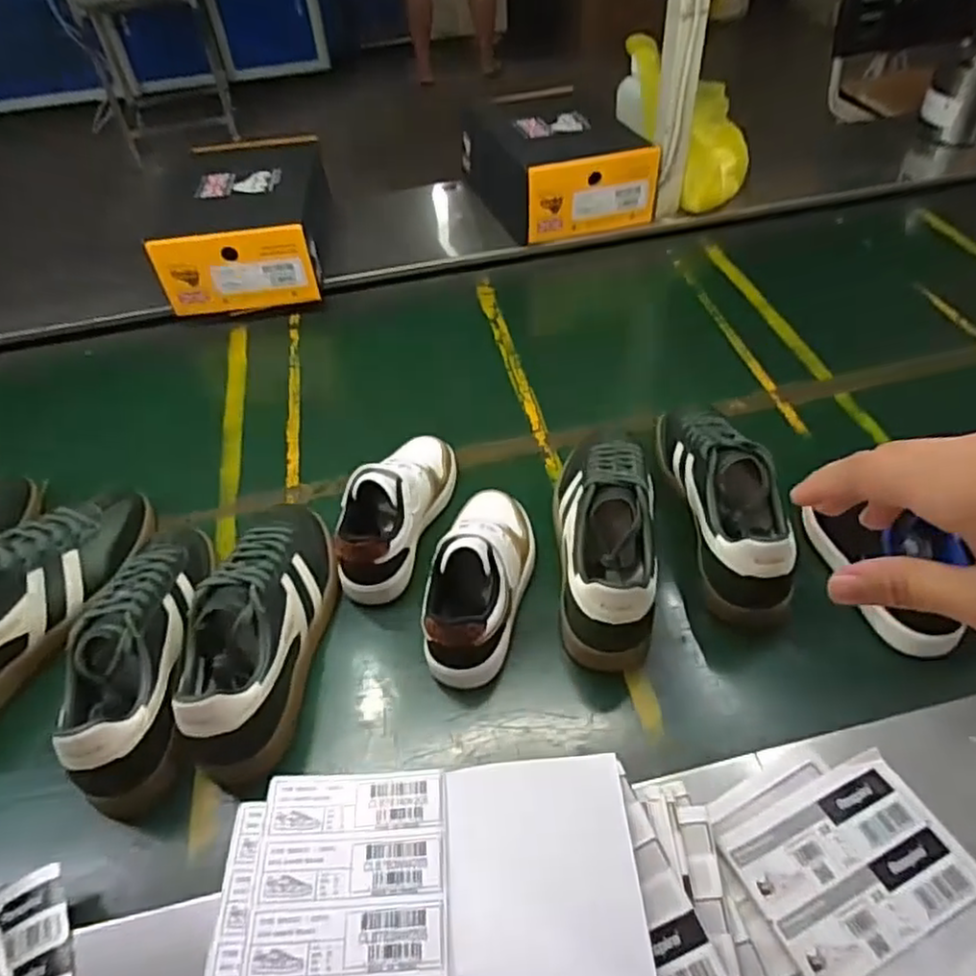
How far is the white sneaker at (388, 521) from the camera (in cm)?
66.6
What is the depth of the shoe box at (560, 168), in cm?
108.5
